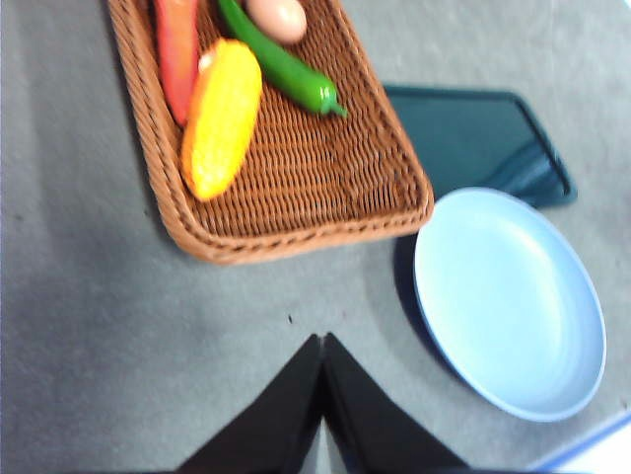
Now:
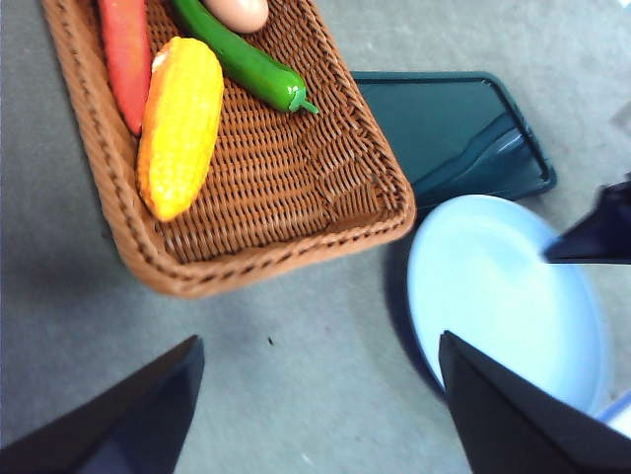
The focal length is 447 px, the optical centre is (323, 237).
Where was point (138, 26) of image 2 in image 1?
[189, 30]
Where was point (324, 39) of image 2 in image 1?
[357, 51]
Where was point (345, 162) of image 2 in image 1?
[369, 161]
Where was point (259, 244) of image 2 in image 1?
[285, 229]
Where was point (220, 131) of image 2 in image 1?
[256, 129]
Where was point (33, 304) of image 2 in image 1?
[81, 266]
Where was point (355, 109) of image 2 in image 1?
[381, 114]
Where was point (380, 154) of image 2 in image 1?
[402, 155]
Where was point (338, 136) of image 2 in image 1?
[364, 138]
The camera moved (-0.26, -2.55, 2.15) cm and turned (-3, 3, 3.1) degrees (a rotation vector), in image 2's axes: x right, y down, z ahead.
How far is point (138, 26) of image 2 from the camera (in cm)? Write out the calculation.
Same point in image 1: (189, 30)
Lens distortion: small
With the camera's turn undone = (189, 30) rotated by (3, -3, -3.1) degrees = (147, 5)
Disparity in y = 5 - 26 = -21 px
Pixels from centre = 5 - 237 = -232 px
Depth = (focal length × move down - pixels from centre × move ahead) / disparity = (447 × (-2.55) - (-232) × 2.15) / (-21) = (-1139.85 - (-498.8)) / (-21) = -641.05 / (-21) = 30.5 cm
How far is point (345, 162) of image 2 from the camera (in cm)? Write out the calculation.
Same point in image 1: (369, 161)
Lens distortion: small
With the camera's turn undone = (369, 161) rotated by (3, -3, -3.1) degrees = (341, 135)
Disparity in y = 135 - 162 = -27 px
Pixels from centre = 135 - 237 = -102 px
Depth = (focal length × move down - pixels from centre × move ahead) / disparity = (447 × (-2.55) - (-102) × 2.15) / (-27) = (-1139.85 - (-219.3)) / (-27) = -920.55 / (-27) = 34.1 cm
